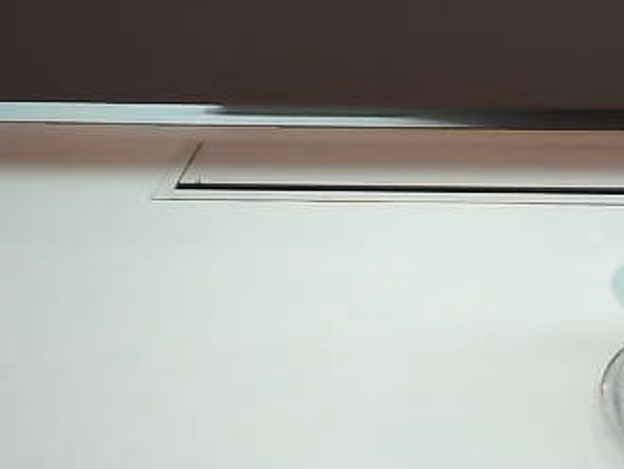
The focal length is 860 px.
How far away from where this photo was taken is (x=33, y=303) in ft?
1.62

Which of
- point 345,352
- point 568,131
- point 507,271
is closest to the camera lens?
point 345,352

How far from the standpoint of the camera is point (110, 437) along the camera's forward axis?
386mm

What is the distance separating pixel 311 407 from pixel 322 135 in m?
0.37

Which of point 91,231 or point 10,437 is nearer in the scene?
point 10,437

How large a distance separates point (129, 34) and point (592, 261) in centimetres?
40.9

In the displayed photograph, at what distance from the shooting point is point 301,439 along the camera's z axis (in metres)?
0.38

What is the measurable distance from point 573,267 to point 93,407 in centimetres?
28.2

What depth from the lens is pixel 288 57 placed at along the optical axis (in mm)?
697

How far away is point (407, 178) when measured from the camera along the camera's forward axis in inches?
25.00

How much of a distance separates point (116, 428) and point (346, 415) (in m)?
0.10

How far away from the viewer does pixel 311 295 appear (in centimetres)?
48.8

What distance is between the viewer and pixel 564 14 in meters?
0.65

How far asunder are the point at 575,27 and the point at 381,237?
25.4 cm

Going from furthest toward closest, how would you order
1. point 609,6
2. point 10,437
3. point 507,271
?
point 609,6, point 507,271, point 10,437

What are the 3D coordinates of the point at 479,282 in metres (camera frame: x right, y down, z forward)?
(0.097, 0.028, 0.493)

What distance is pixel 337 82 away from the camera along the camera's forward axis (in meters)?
0.70

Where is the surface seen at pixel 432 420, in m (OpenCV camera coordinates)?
(0.054, 0.084, 0.383)

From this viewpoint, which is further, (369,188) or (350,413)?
(369,188)

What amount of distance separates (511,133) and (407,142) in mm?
91

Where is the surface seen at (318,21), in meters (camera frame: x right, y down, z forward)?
(0.005, -0.168, 0.679)

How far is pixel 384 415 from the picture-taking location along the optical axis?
0.39 metres

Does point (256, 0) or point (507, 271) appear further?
point (256, 0)
